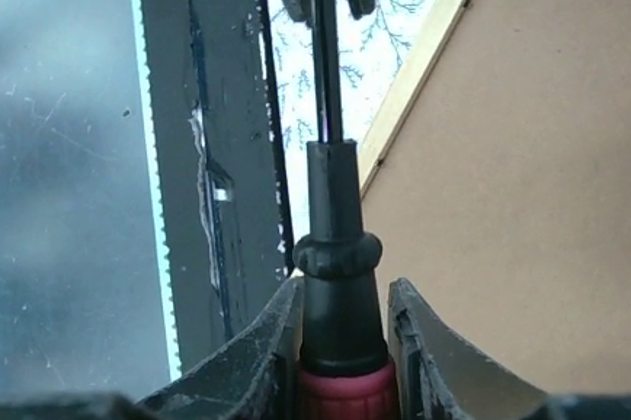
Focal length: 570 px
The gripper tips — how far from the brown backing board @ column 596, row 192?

0.172m from the fingertips.

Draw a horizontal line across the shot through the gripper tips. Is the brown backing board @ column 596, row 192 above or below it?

In the shot, the brown backing board @ column 596, row 192 is above the gripper tips.

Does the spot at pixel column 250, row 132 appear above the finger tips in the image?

Yes.

